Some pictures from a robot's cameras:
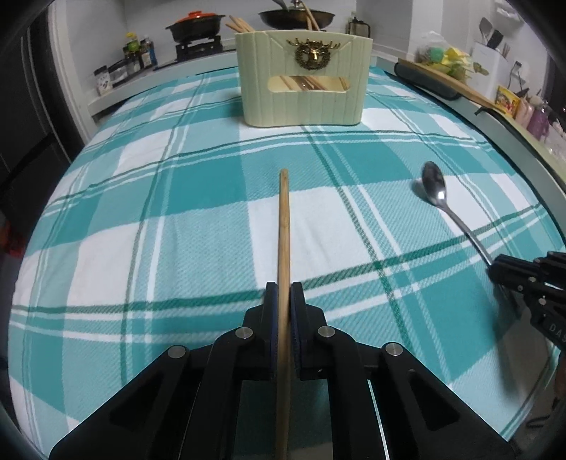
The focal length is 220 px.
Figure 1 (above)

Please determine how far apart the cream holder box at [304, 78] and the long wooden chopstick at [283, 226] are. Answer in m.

Around 0.176m.

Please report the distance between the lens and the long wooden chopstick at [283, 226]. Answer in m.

Around 0.151m.

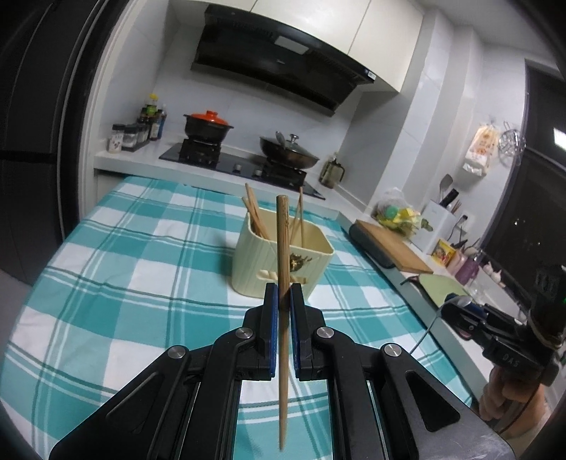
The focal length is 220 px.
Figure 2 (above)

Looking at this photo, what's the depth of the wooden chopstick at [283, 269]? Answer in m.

Around 0.129m.

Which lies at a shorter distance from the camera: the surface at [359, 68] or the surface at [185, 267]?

The surface at [185, 267].

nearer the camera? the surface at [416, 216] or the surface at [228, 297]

The surface at [228, 297].

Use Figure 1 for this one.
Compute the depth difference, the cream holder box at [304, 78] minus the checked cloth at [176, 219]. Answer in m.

Around 0.036m.

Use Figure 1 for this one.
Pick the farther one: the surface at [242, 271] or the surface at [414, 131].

The surface at [414, 131].

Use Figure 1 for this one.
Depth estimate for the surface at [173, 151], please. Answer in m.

Around 0.226m.

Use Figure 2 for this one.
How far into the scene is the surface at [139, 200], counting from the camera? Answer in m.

Around 0.515m.

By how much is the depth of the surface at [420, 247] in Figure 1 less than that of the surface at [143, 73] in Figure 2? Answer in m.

0.502m.

